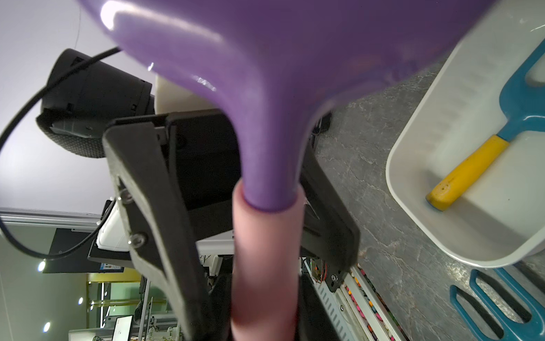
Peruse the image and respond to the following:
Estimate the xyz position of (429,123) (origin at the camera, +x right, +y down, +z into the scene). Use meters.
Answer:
(0.203, -0.058, 0.313)

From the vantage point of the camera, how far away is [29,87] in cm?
51.1

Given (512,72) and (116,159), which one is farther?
(512,72)

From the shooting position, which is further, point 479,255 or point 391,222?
point 391,222

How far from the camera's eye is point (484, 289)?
284mm

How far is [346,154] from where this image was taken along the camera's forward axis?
0.519 metres

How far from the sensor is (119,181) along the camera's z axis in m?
0.101

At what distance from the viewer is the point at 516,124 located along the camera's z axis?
25.9 cm

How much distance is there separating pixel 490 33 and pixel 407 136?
0.414 feet

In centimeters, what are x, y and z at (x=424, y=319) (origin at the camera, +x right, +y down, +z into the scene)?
(20.5, 18.7, 34.1)

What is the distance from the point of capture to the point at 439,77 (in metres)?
0.284

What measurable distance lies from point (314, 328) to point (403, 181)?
1.026ft

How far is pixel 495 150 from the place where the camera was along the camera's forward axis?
0.891ft

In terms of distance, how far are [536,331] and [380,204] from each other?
0.214 meters

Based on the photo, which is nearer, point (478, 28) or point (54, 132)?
point (54, 132)

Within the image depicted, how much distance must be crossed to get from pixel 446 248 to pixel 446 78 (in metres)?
0.181

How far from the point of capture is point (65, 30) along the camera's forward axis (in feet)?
1.573

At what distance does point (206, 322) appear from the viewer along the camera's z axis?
2.70 inches

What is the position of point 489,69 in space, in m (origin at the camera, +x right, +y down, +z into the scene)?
(0.251, -0.110, 0.280)

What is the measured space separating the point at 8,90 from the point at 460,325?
934mm

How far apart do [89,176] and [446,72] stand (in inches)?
32.62

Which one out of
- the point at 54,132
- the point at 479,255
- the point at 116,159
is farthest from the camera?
the point at 479,255

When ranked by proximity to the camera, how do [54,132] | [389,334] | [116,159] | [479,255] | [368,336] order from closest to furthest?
[116,159] < [54,132] < [479,255] < [389,334] < [368,336]
